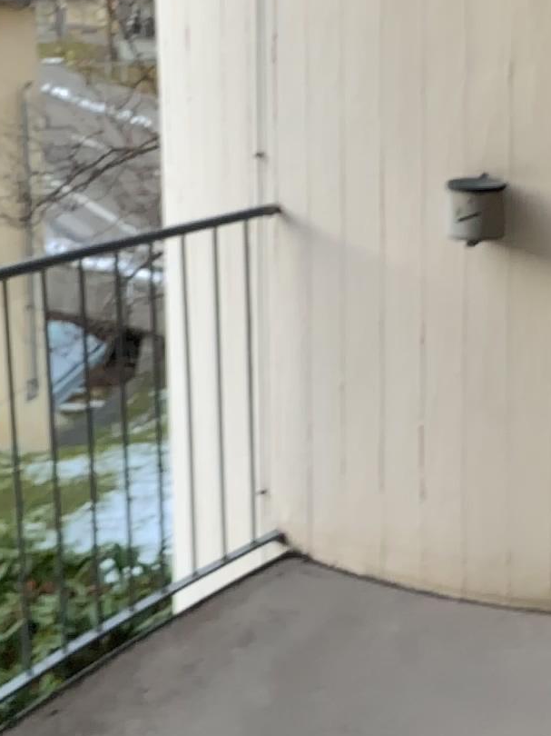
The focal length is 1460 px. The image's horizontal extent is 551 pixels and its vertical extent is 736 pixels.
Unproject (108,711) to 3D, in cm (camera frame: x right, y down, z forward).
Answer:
(-37, 77, 339)

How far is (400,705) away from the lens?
3.39 m

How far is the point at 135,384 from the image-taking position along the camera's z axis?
3.64 meters

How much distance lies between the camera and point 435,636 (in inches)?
147

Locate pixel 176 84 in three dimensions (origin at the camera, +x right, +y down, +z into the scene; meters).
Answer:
(-0.29, -0.84, 4.29)

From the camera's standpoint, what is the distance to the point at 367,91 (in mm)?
3781

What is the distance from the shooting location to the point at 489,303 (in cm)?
374

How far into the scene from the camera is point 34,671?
134 inches

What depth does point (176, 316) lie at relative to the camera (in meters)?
4.42

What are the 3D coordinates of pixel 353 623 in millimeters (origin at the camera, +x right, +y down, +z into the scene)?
(204, 655, 3827)

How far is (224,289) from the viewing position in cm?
438

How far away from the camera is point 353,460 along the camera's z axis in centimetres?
407
